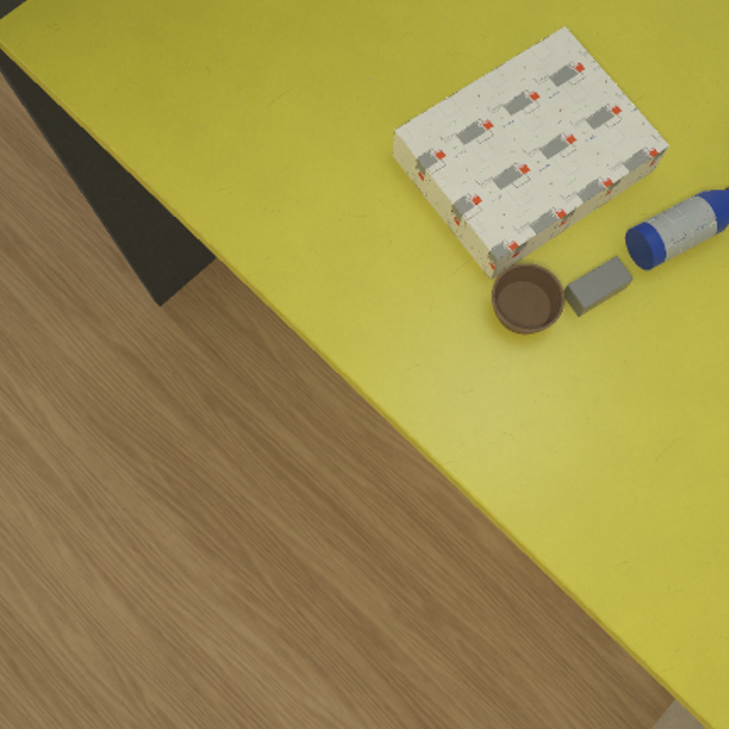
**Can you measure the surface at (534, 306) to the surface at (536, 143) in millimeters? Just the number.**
165

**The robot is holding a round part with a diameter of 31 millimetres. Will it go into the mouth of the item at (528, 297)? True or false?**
true

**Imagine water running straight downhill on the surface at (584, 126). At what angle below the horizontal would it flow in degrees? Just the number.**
0

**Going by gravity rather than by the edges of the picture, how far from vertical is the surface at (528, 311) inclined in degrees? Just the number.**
90

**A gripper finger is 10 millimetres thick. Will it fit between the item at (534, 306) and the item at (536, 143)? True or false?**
false

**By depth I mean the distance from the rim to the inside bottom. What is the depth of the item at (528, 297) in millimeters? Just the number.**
25

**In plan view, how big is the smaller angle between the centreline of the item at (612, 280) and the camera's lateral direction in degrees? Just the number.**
31

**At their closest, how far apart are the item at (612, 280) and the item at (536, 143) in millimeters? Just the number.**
55

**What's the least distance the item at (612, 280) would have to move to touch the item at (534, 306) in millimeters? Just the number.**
6

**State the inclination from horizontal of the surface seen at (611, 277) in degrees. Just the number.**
1

